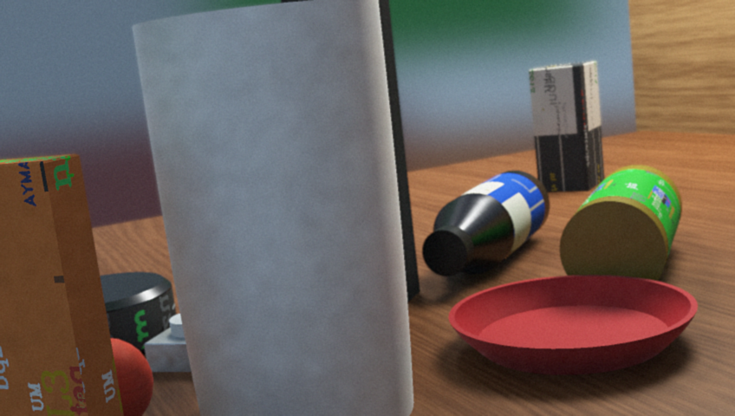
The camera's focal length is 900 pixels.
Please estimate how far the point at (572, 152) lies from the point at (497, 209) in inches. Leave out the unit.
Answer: 11.7
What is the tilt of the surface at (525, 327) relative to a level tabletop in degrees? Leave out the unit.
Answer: 0
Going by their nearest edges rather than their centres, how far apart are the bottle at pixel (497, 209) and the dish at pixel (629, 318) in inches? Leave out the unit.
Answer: 2.1
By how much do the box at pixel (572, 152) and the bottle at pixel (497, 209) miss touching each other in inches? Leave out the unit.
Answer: 7.5
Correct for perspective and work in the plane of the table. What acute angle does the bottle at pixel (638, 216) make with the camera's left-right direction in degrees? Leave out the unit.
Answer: 67
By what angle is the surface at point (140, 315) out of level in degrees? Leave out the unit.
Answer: 90
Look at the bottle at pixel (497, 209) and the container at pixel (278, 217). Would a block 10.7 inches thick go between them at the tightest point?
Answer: no
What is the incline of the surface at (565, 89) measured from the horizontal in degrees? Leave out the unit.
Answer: 90
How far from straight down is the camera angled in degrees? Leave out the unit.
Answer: 80
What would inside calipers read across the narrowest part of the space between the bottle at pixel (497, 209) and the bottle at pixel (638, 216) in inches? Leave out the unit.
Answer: 1.6
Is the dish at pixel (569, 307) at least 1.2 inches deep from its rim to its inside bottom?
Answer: no
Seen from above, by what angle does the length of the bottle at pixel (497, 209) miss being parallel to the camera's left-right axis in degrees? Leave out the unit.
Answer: 64
